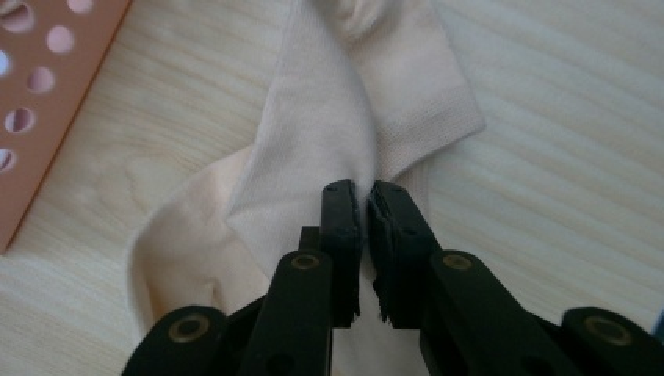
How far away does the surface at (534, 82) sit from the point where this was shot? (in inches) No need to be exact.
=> 5 in
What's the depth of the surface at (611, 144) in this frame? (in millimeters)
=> 134 mm
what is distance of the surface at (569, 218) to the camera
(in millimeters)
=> 135 mm
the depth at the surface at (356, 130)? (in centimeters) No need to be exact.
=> 11 cm
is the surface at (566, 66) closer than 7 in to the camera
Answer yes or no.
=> yes
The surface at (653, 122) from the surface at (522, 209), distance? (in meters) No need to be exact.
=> 0.06 m
